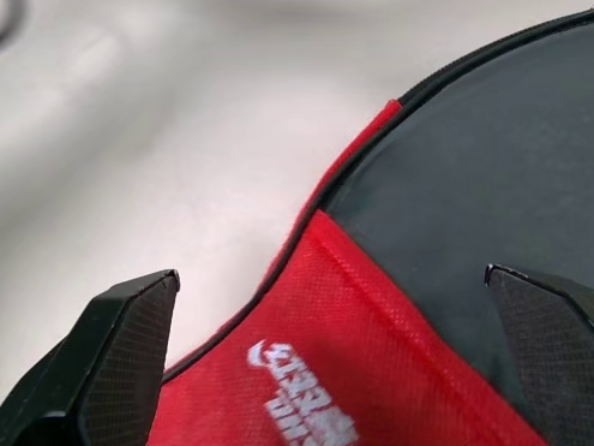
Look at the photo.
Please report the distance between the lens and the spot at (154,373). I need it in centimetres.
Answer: 8.5 centimetres
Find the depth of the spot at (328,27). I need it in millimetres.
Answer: 246 millimetres
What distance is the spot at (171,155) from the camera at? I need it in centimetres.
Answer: 22.4 centimetres
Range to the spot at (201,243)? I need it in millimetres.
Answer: 188 millimetres
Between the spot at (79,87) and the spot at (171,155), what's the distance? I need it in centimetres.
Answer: 9.5 centimetres
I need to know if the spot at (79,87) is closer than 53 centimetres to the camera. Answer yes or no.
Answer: Yes
